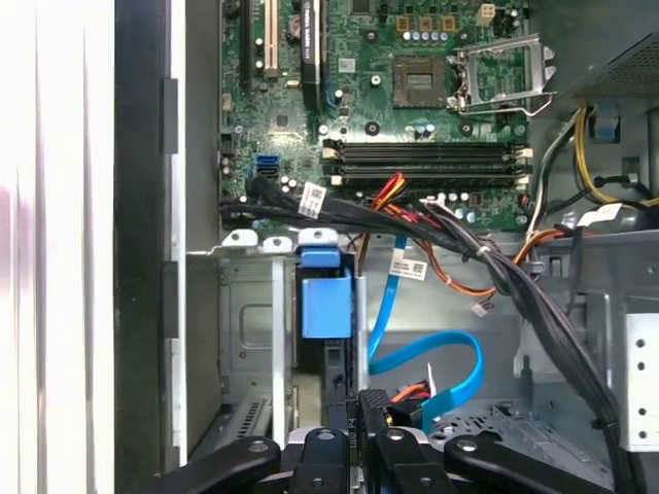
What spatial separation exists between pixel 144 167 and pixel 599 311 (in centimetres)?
26.1

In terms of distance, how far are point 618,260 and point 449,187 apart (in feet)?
0.409

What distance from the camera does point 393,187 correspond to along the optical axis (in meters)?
0.257

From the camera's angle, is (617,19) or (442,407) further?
(617,19)

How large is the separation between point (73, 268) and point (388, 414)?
30.3cm

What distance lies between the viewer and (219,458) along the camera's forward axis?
0.330 ft

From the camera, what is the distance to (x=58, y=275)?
1.098 ft

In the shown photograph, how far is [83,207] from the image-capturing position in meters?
0.336

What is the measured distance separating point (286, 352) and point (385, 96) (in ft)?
0.752

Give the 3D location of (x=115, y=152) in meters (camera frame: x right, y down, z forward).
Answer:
(-0.084, -0.039, 0.162)

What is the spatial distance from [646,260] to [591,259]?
0.040 metres

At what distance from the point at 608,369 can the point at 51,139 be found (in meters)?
0.436

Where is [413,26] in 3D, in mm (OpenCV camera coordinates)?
(69, -181, 325)

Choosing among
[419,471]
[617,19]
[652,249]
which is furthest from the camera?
[617,19]

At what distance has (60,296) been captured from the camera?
0.334 m

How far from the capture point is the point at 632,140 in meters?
0.336

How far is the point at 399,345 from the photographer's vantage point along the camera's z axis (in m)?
0.336

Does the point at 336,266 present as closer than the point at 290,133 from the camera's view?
Yes

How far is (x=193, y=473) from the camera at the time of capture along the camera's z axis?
0.095 m

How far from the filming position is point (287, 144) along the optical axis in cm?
32.1

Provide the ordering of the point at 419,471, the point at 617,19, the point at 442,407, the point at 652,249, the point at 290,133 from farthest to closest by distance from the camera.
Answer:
1. the point at 290,133
2. the point at 617,19
3. the point at 652,249
4. the point at 442,407
5. the point at 419,471

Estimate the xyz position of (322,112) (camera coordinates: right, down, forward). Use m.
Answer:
(-0.003, -0.110, 0.322)
